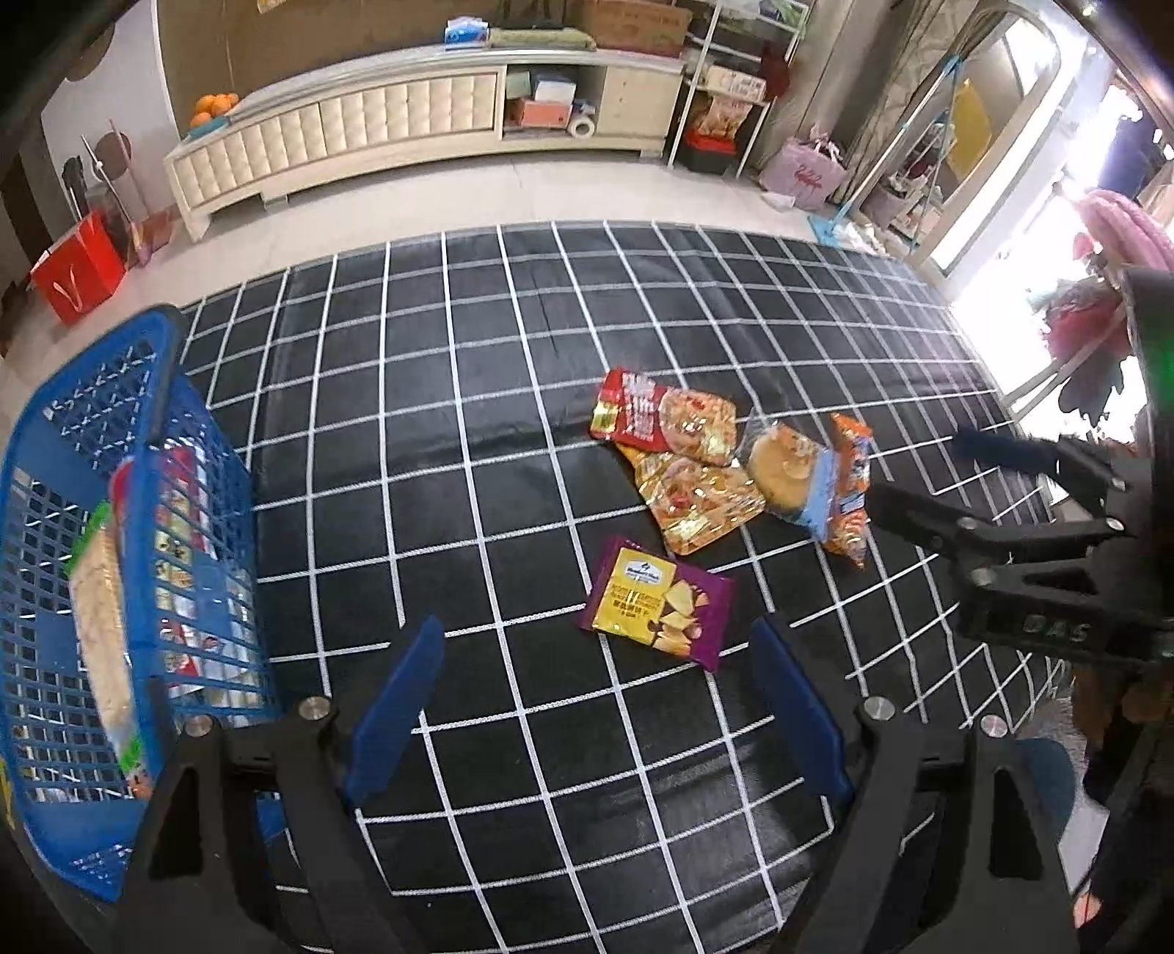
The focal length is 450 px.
Question: Tell me the actual length of the red snack pouch near 637,412. [cm] Return JSON.
Answer: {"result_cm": 9.1}

Question: Camera distance of the pink bag near 800,170 in cm? Return JSON.
Answer: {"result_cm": 122.0}

Question: Estimate the camera's range to the red snack pouch near 637,412. [cm] Return JSON.
Answer: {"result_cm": 27.7}

